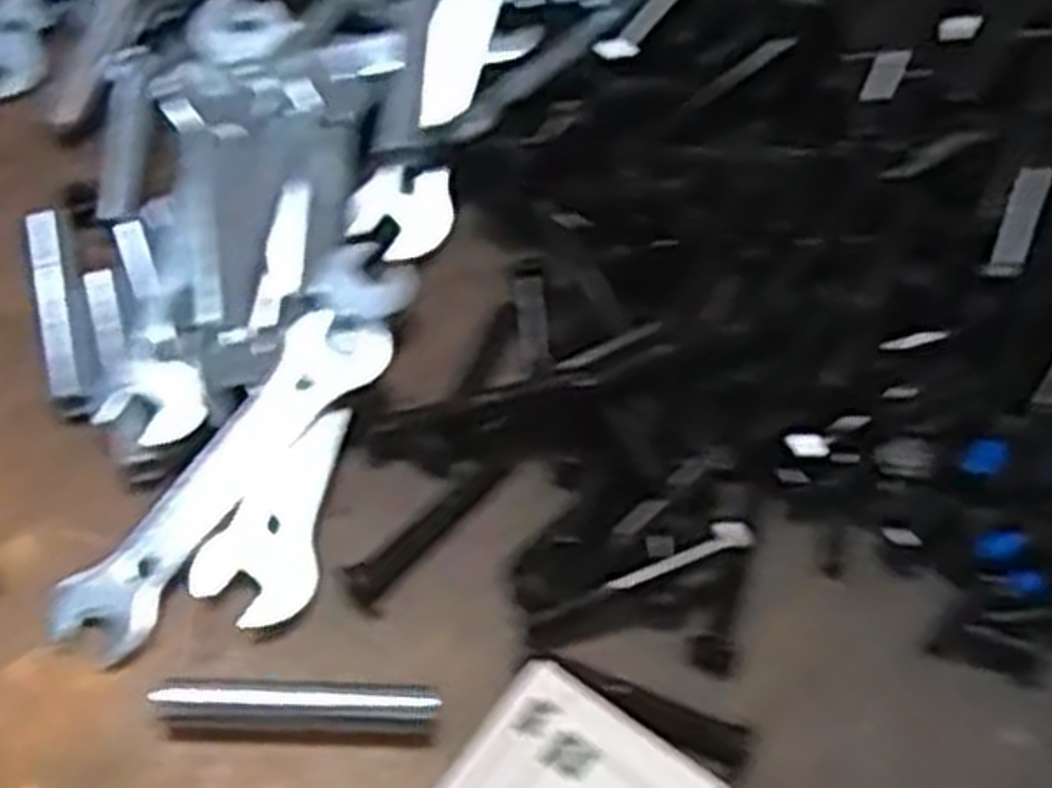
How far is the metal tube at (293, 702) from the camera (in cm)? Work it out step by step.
Edges: (148, 702), (441, 706)
Real size ~ 9.4 cm
Size in the image = sqrt((441 - 148)**2 + (706 - 702)**2) = 293 px
Focal length ~ 1320 px
Distance = focal length * real size / size in the image = 1320 * 9.4 / 293 = 42.3 cm
